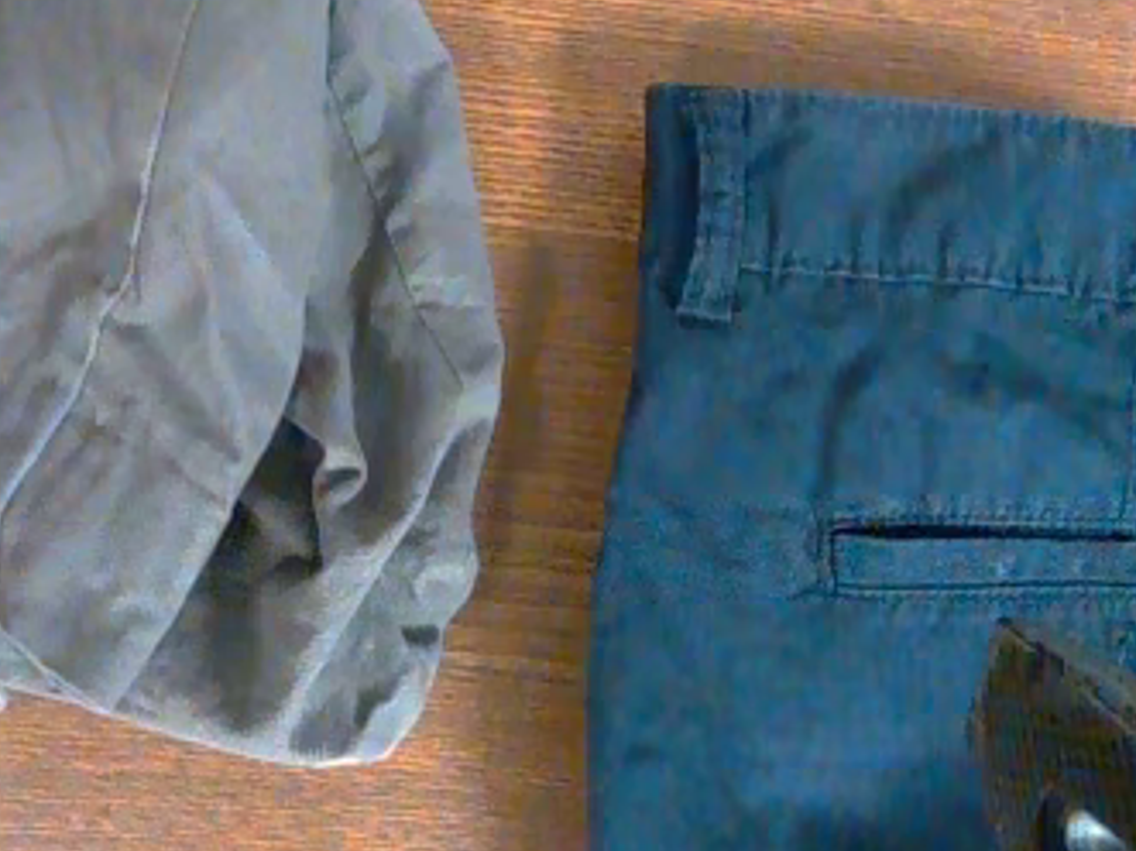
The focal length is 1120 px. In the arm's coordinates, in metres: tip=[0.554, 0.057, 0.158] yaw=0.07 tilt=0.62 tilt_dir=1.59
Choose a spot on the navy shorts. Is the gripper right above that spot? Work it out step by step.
Navy shorts: pixel (1082, 379)
Going straight down, the gripper lands at: (413, 563)
Offset right in the image ≈ 0.143 m
Offset up in the image ≈ 0.038 m
Image right, in the arm's axes = (cos(yaw), sin(yaw)) = (cos(0.07), sin(0.07)) = (0.998, 0.070)
Image up, in the arm's axes = (-sin(yaw), cos(yaw)) = (-0.070, 0.998)
Move = offset right × image right + offset up × image up = 0.143 × (0.998, 0.070) + 0.038 × (-0.070, 0.998) = (0.140, 0.048) m
Goal = tip + move = (0.554, 0.057) + (0.140, 0.048) = (0.694, 0.105) m
Distance to move = √(0.140² + 0.048²) = 0.148 m
Lined up (within 0.02 m)? 0.148 ≥ 0.02, so no
